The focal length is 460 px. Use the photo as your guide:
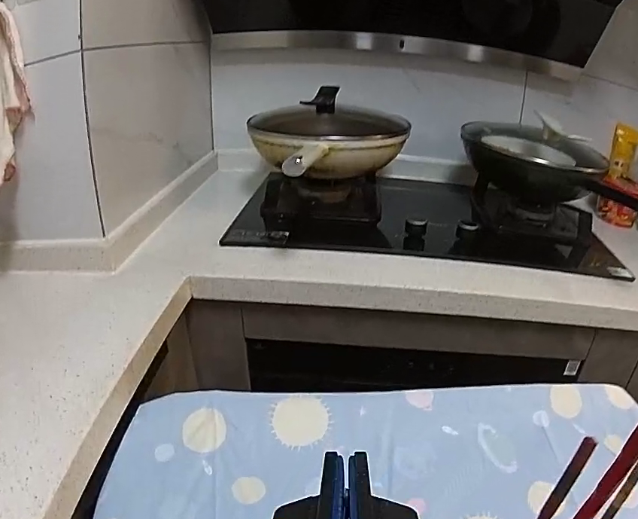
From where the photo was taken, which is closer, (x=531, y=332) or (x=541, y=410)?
(x=541, y=410)

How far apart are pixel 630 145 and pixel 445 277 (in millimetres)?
791

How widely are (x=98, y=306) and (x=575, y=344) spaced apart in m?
0.760

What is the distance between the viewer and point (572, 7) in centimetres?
79.7

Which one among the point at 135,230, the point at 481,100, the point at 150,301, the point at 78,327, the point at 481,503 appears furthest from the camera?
the point at 481,100

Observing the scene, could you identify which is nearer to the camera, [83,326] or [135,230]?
[83,326]

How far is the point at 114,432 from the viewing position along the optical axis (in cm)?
48.9

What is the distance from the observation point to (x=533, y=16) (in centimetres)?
85.4

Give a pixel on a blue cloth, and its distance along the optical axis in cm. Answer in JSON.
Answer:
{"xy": [270, 465], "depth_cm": 43.9}

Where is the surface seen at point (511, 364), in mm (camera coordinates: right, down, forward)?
(325, 170, 719)

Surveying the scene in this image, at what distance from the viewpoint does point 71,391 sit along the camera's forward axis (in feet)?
1.490

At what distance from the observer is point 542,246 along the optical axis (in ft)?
2.672

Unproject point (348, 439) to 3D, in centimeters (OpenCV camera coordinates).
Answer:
(3.1, 19.1, 46.6)

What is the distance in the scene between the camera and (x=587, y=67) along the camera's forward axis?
993mm

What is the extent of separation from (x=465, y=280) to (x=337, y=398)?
303mm

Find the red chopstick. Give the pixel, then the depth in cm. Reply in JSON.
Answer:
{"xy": [627, 457], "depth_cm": 11.8}

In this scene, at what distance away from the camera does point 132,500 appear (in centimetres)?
39.1

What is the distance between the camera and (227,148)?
1212 mm

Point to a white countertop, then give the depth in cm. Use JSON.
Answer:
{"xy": [44, 337], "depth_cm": 54.3}

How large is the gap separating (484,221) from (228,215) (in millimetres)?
512
